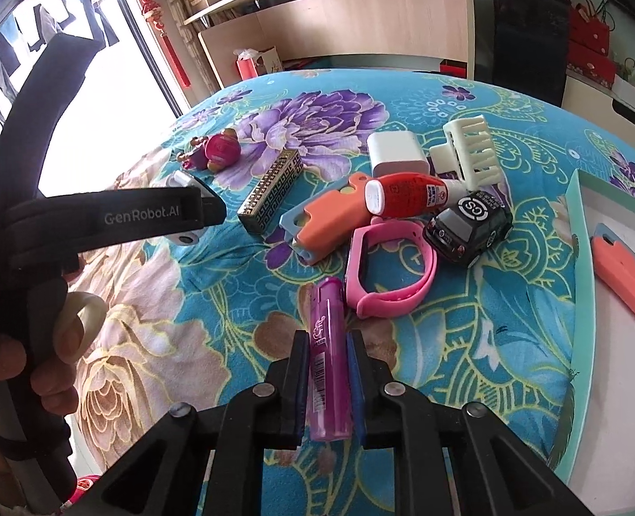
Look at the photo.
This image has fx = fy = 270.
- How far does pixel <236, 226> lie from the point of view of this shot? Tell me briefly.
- Roughly 8.0 inches from the viewpoint.
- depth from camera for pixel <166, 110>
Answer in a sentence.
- That's 52.2 inches.
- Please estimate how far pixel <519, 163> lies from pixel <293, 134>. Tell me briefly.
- Roughly 9.0 inches.
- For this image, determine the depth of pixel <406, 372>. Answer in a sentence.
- It's roughly 4.6 inches from the lens.
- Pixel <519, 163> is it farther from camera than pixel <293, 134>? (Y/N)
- N
